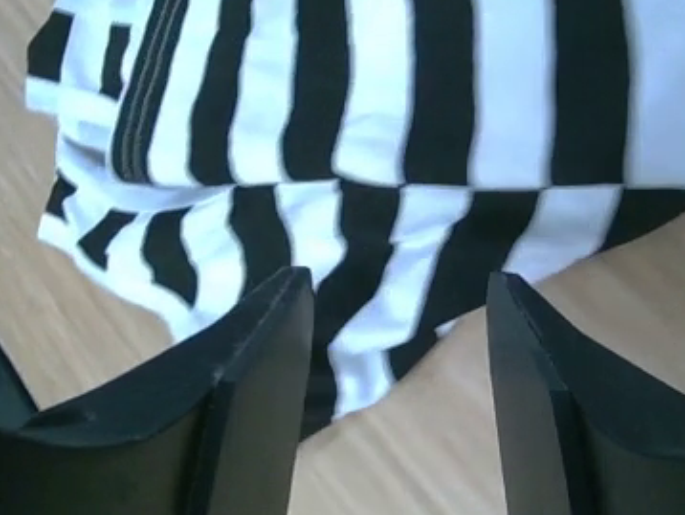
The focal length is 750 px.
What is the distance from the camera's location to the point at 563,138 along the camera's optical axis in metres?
0.166

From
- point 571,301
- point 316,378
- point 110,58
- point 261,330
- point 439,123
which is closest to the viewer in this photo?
point 261,330

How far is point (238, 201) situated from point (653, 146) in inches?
5.19

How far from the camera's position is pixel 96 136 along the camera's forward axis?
301 millimetres

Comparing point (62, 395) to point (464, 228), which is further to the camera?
point (62, 395)

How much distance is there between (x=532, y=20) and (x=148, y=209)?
6.47 inches

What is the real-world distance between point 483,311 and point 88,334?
181mm

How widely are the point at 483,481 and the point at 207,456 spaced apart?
160 mm

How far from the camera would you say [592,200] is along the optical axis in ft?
0.604

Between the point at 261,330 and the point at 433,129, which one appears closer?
the point at 261,330

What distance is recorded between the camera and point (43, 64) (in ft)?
0.994

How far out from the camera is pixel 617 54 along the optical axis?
0.508 ft

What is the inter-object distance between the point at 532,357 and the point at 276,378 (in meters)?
0.042

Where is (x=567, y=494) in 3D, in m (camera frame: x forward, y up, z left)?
(0.081, -0.026, -0.024)

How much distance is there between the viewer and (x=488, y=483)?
0.739ft

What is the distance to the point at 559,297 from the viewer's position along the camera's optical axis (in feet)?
0.685

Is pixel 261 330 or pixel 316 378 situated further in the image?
pixel 316 378

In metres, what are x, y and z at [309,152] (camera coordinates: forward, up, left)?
(0.204, 0.029, 0.009)

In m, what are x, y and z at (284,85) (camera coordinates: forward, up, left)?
(0.211, 0.049, 0.016)

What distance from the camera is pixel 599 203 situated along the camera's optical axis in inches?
7.23

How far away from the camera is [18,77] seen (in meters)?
0.347

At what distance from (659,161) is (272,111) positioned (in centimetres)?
10.7

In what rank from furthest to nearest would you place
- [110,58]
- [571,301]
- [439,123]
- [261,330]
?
[110,58] > [571,301] > [439,123] > [261,330]
